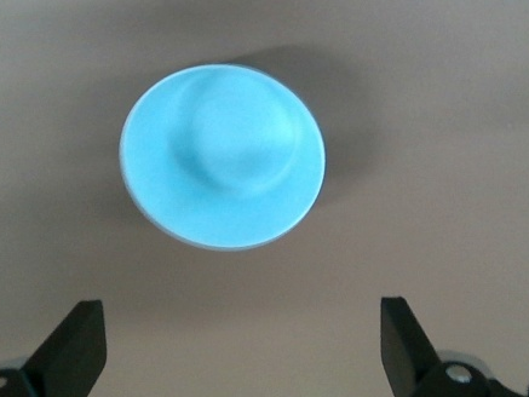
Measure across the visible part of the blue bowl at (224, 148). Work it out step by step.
Real span ≈ 12.0 cm
Opposite edges: (222, 64), (222, 248)
Span in pixels = 248 - 64 = 184 px
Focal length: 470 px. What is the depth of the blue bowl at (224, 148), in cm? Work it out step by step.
Distance from the camera = focal length · real span / span in pixels = 470 · 12.0 / 184 = 30.7 cm
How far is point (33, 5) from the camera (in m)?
0.298
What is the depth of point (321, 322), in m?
0.397
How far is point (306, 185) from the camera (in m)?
0.306
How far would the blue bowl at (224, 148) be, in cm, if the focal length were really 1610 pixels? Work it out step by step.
Distance from the camera = focal length · real span / span in pixels = 1610 · 12.0 / 184 = 105.0 cm
